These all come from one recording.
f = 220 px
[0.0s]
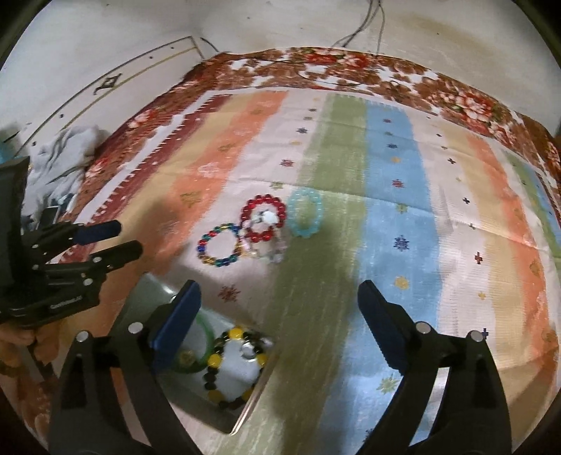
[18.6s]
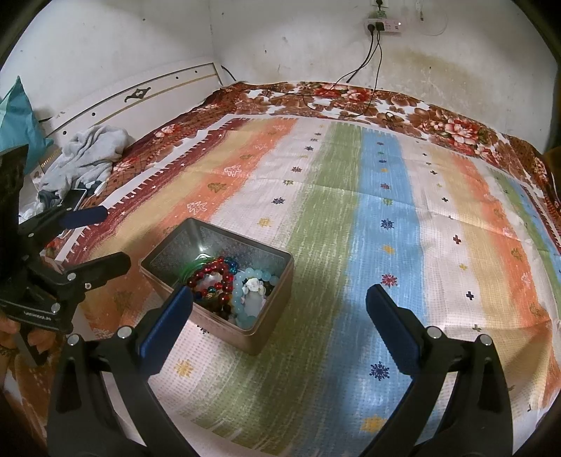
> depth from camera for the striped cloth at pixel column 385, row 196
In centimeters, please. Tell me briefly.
The depth is 37.4 centimeters.
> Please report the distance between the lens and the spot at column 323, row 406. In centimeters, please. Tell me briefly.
Its depth is about 14.6 centimeters.
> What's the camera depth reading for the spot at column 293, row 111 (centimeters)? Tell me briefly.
Around 76.5 centimeters.
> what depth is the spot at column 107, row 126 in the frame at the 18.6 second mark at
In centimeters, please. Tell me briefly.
Approximately 51.2 centimeters.
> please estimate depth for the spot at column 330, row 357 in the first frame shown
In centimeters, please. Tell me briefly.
18.1 centimeters, roughly.
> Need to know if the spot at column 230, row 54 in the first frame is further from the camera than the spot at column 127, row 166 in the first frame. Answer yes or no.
yes
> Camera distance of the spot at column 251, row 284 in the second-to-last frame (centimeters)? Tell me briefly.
That's 23.7 centimeters.
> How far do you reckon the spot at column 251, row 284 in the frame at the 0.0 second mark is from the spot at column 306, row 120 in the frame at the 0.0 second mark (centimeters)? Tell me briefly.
38.1 centimeters or so.
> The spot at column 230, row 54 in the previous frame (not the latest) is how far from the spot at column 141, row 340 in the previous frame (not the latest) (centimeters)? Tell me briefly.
I get 122.7 centimeters.
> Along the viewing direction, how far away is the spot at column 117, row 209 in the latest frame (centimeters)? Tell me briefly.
Maybe 37.0 centimeters.
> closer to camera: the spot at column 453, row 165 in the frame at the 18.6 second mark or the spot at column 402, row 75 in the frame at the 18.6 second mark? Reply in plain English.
Should be the spot at column 453, row 165 in the frame at the 18.6 second mark.
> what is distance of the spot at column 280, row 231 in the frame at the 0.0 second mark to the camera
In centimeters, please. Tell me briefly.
It's roughly 27.8 centimeters from the lens.
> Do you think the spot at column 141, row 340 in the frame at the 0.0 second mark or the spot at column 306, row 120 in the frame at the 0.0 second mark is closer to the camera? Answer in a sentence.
The nearer one is the spot at column 141, row 340 in the frame at the 0.0 second mark.
